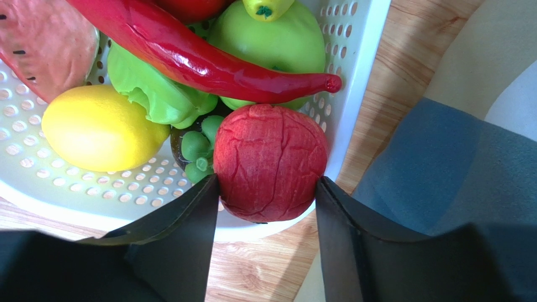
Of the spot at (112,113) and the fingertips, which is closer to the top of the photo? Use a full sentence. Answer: The spot at (112,113) is nearer the top of the photo than the fingertips.
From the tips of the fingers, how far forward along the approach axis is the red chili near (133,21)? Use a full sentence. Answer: The approach depth from the fingertips to the red chili near (133,21) is about 4 cm.
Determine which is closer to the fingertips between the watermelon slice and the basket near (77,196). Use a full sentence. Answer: Out of the watermelon slice and the basket, the TCP is closer to the basket.
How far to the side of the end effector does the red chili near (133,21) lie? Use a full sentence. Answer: The lateral move that lines the hand up with the red chili near (133,21) is 6 cm left.
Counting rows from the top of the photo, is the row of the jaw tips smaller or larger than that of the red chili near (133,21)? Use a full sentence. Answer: The row number is larger for the jaw tips.
